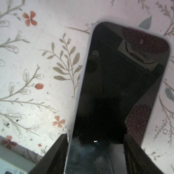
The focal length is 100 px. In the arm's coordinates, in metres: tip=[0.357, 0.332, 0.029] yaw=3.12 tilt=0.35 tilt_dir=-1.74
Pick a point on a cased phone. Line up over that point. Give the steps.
Cased phone: pixel (120, 90)
Spot straight below the gripper: (94, 133)
Offset right in the image: about 0.027 m
Offset up in the image: about 0.044 m
Image right, in the arm's axes = (cos(yaw), sin(yaw)) = (cos(3.12), sin(3.12)) = (-1.000, 0.022)
Image up, in the arm's axes = (-sin(yaw), cos(yaw)) = (-0.022, -1.000)
Move = offset right * image right + offset up * image up = 0.027 * (-1.000, 0.022) + 0.044 * (-0.022, -1.000) = (-0.028, -0.043) m
Target = tip + move = (0.357, 0.332) + (-0.028, -0.043) = (0.329, 0.289) m
Length of the move = sqrt((-0.028)^2 + (-0.043)^2) = 0.051 m
Lined up already (within 0.02 m)? 0.051 >= 0.02, so no
